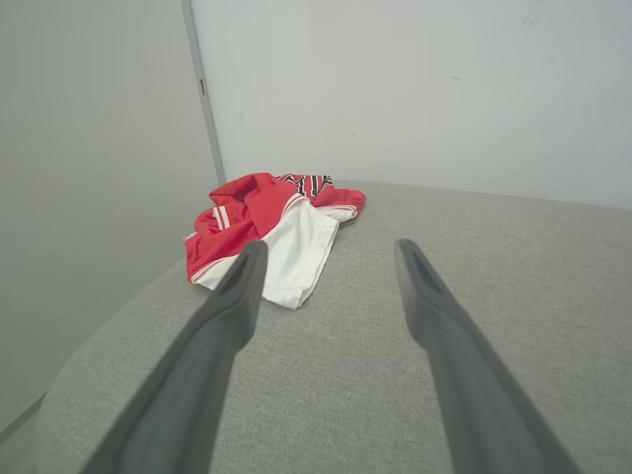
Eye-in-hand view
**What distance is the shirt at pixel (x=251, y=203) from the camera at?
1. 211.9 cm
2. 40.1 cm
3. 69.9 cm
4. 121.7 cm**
2. 40.1 cm

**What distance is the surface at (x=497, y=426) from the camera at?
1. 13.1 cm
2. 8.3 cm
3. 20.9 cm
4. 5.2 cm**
4. 5.2 cm

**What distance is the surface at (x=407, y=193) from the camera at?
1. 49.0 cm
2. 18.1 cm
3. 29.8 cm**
1. 49.0 cm

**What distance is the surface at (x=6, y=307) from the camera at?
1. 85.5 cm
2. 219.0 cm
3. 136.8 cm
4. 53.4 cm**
4. 53.4 cm

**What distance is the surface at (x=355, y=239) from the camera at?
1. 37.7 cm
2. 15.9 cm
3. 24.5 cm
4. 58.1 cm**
1. 37.7 cm

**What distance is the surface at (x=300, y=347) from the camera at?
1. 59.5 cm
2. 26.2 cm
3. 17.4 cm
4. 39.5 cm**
2. 26.2 cm

